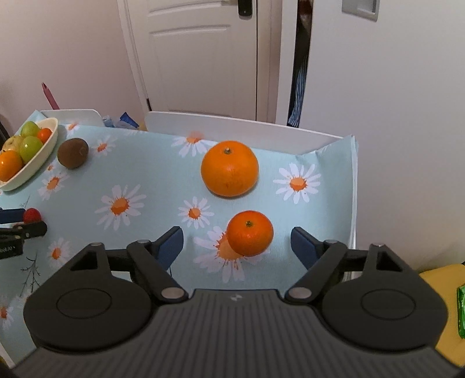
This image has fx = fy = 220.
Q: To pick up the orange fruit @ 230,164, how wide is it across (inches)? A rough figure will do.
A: Close to 2in.
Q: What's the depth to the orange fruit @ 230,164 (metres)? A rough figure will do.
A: Estimated at 0.20m.
